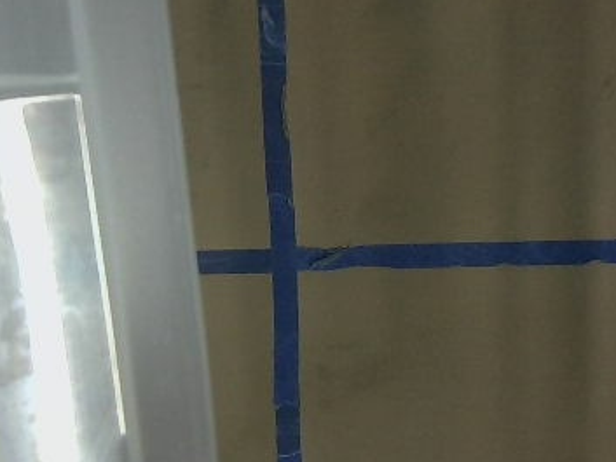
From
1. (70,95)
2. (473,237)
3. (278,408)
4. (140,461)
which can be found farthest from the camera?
(278,408)

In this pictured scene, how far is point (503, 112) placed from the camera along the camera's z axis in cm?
30.3

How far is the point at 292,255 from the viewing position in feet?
1.052

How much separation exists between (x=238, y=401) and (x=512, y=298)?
119mm

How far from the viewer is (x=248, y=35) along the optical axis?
0.299 metres

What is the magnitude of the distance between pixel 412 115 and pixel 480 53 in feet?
0.112

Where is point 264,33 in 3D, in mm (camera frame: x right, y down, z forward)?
(-16, -73, 298)

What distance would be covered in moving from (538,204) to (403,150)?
56mm

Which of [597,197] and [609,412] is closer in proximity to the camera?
[597,197]

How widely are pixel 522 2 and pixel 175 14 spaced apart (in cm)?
12.8

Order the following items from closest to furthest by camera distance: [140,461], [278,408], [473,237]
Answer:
[140,461], [473,237], [278,408]

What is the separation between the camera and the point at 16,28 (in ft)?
0.949

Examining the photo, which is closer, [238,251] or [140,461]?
[140,461]

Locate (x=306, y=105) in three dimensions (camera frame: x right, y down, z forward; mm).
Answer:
(-1, -48, 305)

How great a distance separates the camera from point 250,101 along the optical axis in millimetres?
305

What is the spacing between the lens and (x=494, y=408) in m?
0.336

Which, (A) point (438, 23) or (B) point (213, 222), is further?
(B) point (213, 222)

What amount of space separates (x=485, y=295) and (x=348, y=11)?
0.124m

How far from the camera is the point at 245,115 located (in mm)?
306

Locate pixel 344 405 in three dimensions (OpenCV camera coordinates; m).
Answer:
(0.015, 0.071, 0.337)

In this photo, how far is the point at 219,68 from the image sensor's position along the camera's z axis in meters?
0.302

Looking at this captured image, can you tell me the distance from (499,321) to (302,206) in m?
0.092

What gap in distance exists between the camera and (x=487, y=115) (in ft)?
0.996
